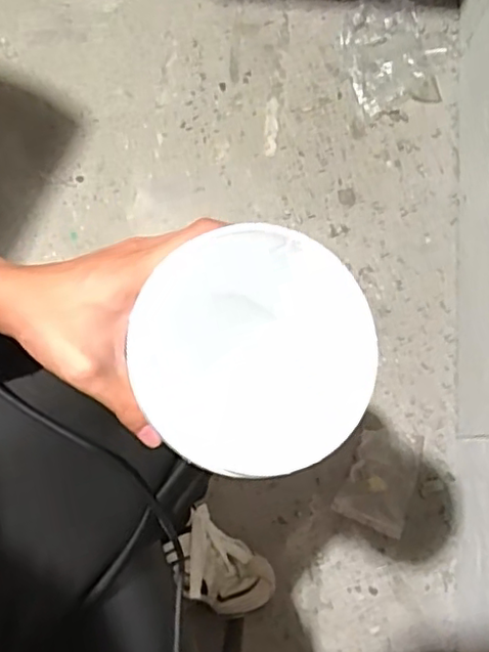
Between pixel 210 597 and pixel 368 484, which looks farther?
pixel 368 484

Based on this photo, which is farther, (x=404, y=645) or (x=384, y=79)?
(x=384, y=79)

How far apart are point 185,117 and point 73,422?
0.647 meters

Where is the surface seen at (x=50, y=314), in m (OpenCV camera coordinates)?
(-0.105, -0.006, 0.352)

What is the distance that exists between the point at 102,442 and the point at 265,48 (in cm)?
74.9

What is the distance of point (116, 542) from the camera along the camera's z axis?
1.438 ft

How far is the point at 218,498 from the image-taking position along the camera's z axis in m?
0.892

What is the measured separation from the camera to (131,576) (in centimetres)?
48.8

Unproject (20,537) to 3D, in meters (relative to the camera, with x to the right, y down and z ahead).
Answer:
(-0.139, 0.131, 0.416)

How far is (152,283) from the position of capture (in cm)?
33.0

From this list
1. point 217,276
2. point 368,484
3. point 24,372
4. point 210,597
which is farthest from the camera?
point 368,484

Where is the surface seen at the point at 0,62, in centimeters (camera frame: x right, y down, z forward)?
(-37.1, -39.9, 95.0)

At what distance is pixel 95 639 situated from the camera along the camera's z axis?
45.4 cm

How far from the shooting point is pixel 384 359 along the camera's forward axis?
3.019 ft

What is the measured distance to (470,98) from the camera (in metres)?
0.941

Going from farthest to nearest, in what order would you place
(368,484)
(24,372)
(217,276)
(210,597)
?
(368,484) → (210,597) → (24,372) → (217,276)

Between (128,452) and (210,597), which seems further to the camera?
(210,597)

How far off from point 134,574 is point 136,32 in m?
0.801

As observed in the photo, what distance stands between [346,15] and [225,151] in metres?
0.294

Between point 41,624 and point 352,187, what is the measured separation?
2.337ft

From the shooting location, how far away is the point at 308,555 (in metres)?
0.884

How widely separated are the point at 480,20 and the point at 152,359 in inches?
32.35

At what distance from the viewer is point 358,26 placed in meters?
0.968
